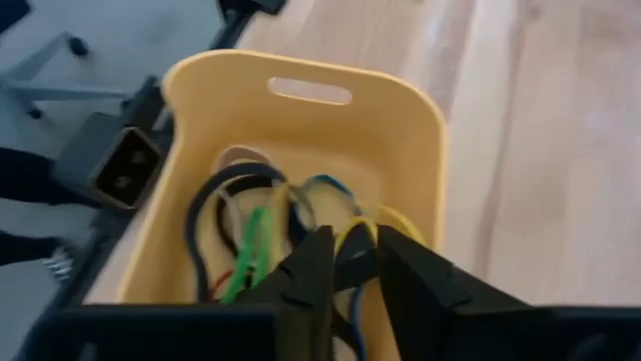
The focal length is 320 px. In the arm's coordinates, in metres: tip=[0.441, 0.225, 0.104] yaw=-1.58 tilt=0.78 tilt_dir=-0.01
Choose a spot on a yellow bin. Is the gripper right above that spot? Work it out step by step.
Yellow bin: at (368, 140)
Going straight down, the gripper lands at: (341, 273)
Error right in the image ≈ 0.017 m
Error up in the image ≈ 0.080 m
Image right, in the arm's axes = (cos(yaw), sin(yaw)) = (cos(-1.58), sin(-1.58)) = (-0.009, -1.000)
Image up, in the arm's axes = (-sin(yaw), cos(yaw)) = (1.000, -0.009)
Move = error right * image right + error up * image up = 0.017 * (-0.009, -1.000) + 0.080 * (1.000, -0.009) = (0.080, -0.018) m
Goal = tip + move = (0.441, 0.225) + (0.080, -0.018) = (0.521, 0.207) m
Distance to move = sqrt(0.080^2 + (-0.018)^2) = 0.082 m
Lined up (within 0.02 m)? 0.082 >= 0.02, so no
